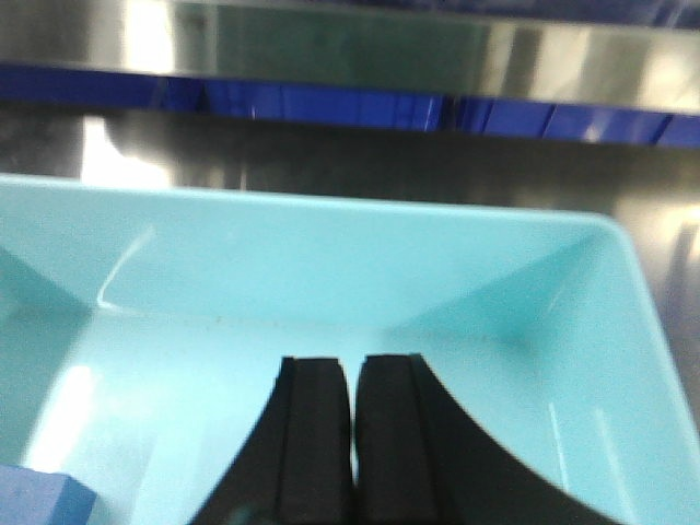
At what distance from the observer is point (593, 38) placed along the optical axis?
0.346 m

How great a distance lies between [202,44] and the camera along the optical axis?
361mm

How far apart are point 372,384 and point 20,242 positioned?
0.790 ft

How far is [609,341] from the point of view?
233 mm

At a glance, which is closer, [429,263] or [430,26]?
[429,263]

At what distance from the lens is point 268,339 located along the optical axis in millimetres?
302

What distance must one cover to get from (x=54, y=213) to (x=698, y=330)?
1.189 feet

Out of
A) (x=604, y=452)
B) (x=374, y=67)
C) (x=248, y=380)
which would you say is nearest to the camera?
(x=604, y=452)

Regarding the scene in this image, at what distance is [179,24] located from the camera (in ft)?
1.161

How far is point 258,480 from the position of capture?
0.075 m

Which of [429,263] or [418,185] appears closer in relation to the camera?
[429,263]

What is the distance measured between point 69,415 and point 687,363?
0.337 meters

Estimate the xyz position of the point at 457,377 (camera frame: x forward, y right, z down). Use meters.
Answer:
(0.296, 0.059, 0.073)

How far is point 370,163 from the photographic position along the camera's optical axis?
0.413 metres

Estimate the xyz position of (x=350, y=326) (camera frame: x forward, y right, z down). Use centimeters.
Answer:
(30.6, 0.1, 4.6)

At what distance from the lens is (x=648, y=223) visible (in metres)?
0.383

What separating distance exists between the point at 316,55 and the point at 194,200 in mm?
166

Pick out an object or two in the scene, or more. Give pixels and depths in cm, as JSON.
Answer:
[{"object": "blue block", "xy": [38, 498], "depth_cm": 21.8}, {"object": "pale cyan tub", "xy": [329, 207], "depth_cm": 24.1}]
